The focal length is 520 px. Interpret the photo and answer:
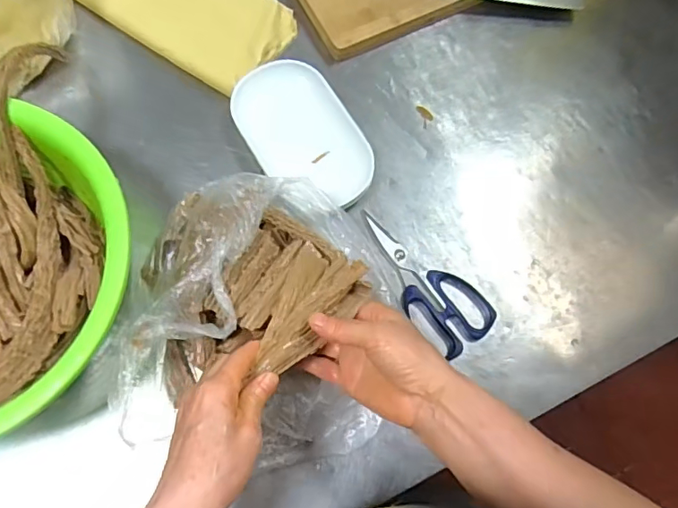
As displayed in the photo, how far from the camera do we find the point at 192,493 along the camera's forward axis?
0.302 m

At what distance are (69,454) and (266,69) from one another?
411 millimetres

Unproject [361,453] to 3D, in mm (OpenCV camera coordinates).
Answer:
(20, 178, 461)

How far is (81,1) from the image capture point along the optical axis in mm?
576

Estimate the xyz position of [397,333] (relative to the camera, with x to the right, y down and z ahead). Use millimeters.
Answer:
(41, 56, 364)

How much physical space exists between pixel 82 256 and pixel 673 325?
0.568m

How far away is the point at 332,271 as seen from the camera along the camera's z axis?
403mm

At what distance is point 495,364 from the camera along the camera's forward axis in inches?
19.44

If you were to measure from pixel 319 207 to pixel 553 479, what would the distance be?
281 mm

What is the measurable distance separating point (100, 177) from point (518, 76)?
17.87 inches

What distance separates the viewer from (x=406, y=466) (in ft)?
1.514

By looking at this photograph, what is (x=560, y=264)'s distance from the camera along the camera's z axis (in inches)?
20.73

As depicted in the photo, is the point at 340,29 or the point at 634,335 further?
the point at 340,29

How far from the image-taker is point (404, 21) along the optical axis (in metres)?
0.581

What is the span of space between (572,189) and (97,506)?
55.1 centimetres

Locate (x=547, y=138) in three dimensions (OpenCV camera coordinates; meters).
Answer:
(0.229, -0.127, 0.570)

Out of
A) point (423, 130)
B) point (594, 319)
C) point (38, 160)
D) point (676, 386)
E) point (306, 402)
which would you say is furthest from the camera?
point (676, 386)

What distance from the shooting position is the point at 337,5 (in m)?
0.577

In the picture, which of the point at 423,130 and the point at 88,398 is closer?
the point at 88,398

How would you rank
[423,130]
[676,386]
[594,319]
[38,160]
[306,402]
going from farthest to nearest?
[676,386] > [423,130] > [594,319] > [38,160] > [306,402]

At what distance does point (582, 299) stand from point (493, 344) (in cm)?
10.3

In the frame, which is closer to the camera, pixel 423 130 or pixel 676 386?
pixel 423 130

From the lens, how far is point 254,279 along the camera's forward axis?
447 millimetres
